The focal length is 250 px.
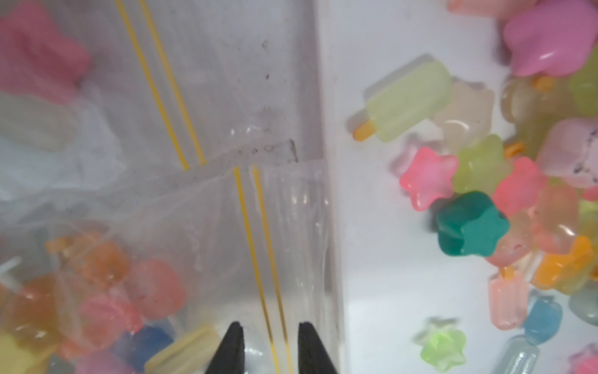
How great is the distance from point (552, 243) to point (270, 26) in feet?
0.41

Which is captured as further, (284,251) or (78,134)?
(284,251)

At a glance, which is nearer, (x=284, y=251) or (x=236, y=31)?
(x=236, y=31)

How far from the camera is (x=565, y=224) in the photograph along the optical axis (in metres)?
0.10

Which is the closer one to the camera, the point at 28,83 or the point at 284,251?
the point at 28,83

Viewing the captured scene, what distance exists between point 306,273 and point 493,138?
0.08 meters

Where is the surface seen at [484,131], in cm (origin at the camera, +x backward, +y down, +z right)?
(-9.6, -1.8, 6.5)

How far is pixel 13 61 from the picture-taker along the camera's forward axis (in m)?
0.06

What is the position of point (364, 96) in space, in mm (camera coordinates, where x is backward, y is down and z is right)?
(-88, -28, 22)

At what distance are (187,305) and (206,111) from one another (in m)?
0.07

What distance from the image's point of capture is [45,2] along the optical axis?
0.06 meters

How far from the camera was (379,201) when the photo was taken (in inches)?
3.95

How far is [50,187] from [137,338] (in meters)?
0.06

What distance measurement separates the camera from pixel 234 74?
80mm

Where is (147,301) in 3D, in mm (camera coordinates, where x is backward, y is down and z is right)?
(-91, 41, -58)

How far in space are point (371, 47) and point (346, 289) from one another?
0.09m

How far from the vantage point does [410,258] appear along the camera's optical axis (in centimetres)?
11.0

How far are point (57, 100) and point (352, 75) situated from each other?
8.9 cm

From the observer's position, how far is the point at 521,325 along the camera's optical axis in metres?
0.13

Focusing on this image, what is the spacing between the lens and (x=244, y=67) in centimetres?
8.1

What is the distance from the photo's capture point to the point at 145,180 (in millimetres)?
82
